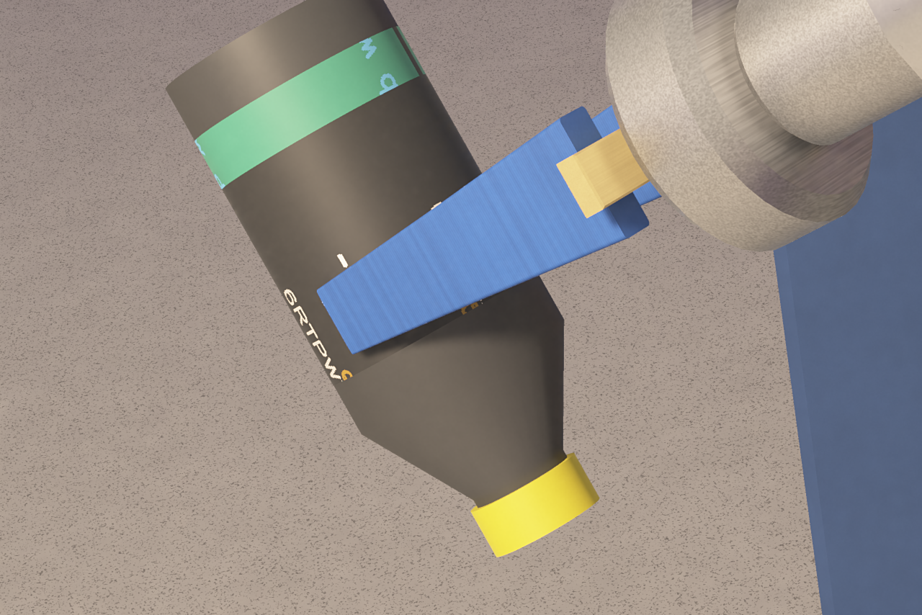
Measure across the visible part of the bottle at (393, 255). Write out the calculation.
Real size ≈ 14.3 cm
Endpoints: (263, 24), (550, 531)
Size in the image = √((550 - 263)² + (531 - 24)²) = 583 px
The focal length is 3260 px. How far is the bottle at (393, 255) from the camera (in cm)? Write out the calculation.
Depth = focal length · real size / size in the image = 3260 · 14.3 / 583 = 80.0 cm
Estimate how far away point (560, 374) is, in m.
0.811
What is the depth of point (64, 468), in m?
2.973
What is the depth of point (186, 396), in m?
3.063
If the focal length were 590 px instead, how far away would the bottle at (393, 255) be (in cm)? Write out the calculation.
Depth = focal length · real size / size in the image = 590 · 14.3 / 583 = 14.5 cm
